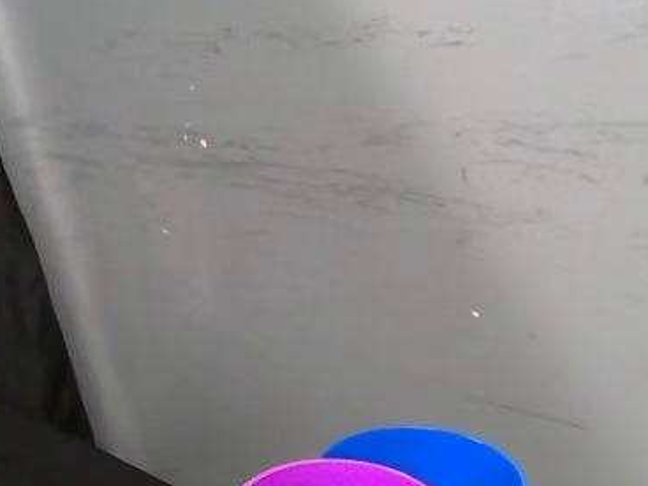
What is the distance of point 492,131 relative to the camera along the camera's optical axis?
585 mm

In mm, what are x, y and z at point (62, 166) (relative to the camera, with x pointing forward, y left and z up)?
(936, 356, 104)

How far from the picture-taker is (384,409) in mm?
741

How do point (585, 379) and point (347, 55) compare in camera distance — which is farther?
point (347, 55)

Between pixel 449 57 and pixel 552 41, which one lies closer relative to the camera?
pixel 552 41

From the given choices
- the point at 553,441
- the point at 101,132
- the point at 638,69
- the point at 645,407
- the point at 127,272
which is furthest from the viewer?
the point at 127,272

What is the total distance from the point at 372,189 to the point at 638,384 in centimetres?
28.6

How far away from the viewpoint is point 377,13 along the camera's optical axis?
2.006 ft

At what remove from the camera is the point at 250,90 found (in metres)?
0.71

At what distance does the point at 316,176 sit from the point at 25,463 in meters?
0.38

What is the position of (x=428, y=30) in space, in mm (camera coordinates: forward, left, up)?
(591, -85, 173)

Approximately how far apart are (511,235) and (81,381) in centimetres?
77.2

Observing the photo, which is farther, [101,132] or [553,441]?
[101,132]

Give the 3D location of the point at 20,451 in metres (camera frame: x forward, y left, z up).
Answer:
(0.534, 0.246, -0.168)

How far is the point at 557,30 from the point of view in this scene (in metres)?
0.54

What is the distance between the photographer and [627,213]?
54.3 centimetres

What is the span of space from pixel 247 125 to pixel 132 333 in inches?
15.48

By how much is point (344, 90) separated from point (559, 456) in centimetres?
39.2

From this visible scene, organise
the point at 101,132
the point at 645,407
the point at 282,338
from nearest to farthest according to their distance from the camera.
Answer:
1. the point at 645,407
2. the point at 282,338
3. the point at 101,132

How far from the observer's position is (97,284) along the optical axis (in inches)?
38.55

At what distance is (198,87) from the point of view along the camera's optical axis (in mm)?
753

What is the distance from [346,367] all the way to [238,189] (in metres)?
0.23

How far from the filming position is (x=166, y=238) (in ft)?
2.82
